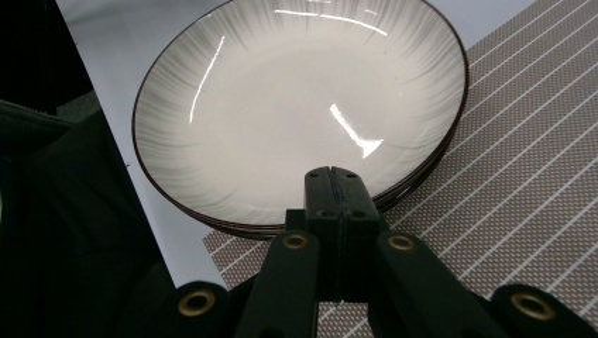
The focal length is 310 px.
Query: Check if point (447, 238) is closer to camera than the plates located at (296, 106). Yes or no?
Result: Yes
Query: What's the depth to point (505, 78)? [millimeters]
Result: In camera coordinates, point (505, 78) has a depth of 199 millimeters.
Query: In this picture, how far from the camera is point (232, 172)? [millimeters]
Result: The z-distance from the camera to point (232, 172) is 185 millimeters.
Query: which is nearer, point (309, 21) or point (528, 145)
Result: Between point (309, 21) and point (528, 145), the lens is nearest to point (528, 145).
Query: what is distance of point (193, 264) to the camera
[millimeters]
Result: The picture puts point (193, 264) at a depth of 175 millimeters.
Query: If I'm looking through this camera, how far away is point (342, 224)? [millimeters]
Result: Point (342, 224) sits 72 millimeters from the camera.
